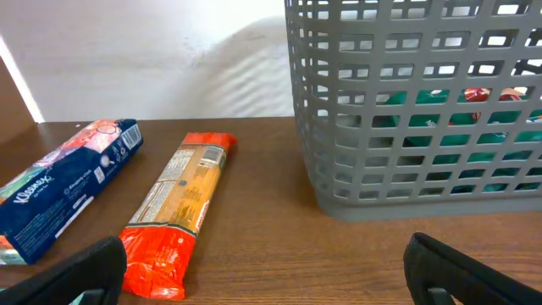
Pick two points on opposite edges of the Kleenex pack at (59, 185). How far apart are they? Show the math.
True size ≈ 8.3 cm
Edge pixels: (35, 162), (84, 208)
Apparent size = √((84 - 35)² + (208 - 162)²) = 67 px
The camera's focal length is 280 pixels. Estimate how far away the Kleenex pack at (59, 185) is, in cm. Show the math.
Distance from the camera = focal length × true size / apparent size = 280 × 8.3 / 67 = 34.7 cm
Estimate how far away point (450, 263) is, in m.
0.07
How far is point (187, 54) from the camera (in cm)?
55.6
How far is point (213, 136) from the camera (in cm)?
47.0
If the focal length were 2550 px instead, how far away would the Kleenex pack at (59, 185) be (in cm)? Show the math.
Distance from the camera = focal length × true size / apparent size = 2550 × 8.3 / 67 = 315.9 cm
